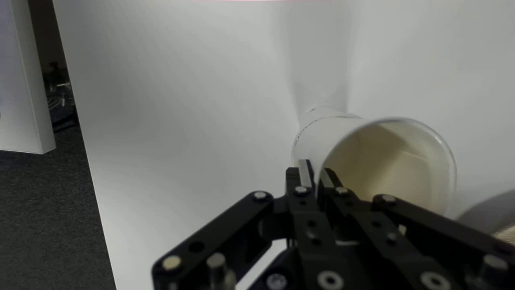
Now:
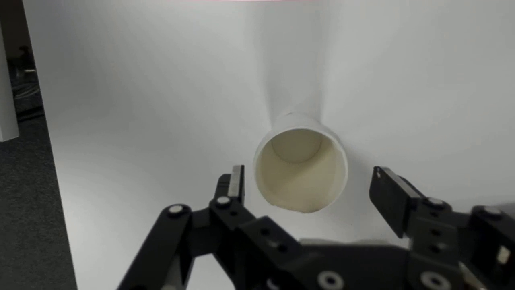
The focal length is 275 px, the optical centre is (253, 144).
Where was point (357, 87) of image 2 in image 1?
[382, 80]
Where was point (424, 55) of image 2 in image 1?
[446, 45]
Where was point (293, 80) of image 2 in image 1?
[319, 77]
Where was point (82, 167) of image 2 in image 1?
[116, 174]
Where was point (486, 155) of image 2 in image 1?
[512, 138]
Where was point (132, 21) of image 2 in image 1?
[162, 31]
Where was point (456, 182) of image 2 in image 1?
[484, 166]
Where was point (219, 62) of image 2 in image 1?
[246, 65]
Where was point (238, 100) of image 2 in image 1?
[265, 99]
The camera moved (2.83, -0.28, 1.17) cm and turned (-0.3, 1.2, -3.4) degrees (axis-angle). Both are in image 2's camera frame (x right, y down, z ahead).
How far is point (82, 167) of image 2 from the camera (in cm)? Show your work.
Match in image 1: (116, 174)
Lens distortion: small
With the camera's turn undone = (116, 174) rotated by (0.3, -1.2, 3.4) degrees = (107, 164)
Parallax in x = 107 - 82 = 25 px
Pixels from centre = 107 - 253 = -146 px
Depth = (focal length · move right - pixels from centre · move ahead) / parallax = (275 · 2.83 - (-146) · 1.17) / 25 = (778.25 - (-170.82)) / 25 = 949.07 / 25 = 38.0 cm
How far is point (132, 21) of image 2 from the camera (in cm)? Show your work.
Match in image 1: (162, 31)
Lens distortion: small
With the camera's turn undone = (162, 31) rotated by (0.3, -1.2, 3.4) degrees = (162, 23)
Parallax in x = 162 - 132 = 30 px
Pixels from centre = 162 - 253 = -91 px
Depth = (focal length · move right - pixels from centre · move ahead) / parallax = (275 · 2.83 - (-91) · 1.17) / 30 = (778.25 - (-106.47)) / 30 = 884.72 / 30 = 29.5 cm
